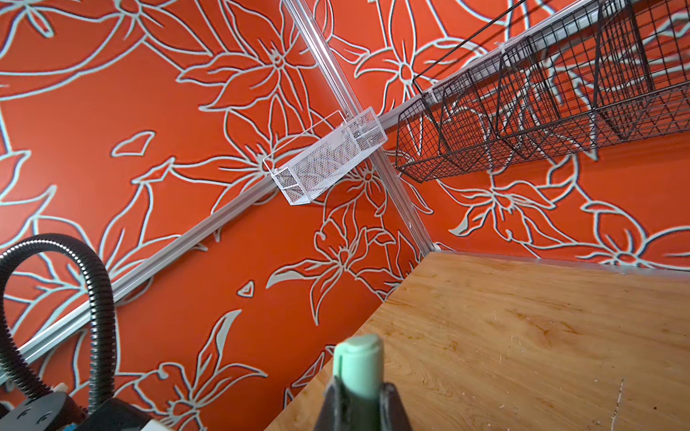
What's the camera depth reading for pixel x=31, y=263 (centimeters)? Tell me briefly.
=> Maybe 58.2 centimeters.
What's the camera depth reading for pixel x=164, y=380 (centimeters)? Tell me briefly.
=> Maybe 65.4 centimeters.
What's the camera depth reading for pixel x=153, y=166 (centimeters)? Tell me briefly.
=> Maybe 66.8 centimeters.
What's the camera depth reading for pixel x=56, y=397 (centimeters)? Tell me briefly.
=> Maybe 19.5 centimeters.
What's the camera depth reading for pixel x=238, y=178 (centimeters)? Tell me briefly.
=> Maybe 74.0 centimeters.
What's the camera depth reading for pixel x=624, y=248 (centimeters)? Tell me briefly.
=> Maybe 50.1 centimeters.
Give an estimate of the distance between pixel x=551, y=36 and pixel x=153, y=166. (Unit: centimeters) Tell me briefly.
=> Close to 73.8 centimeters.
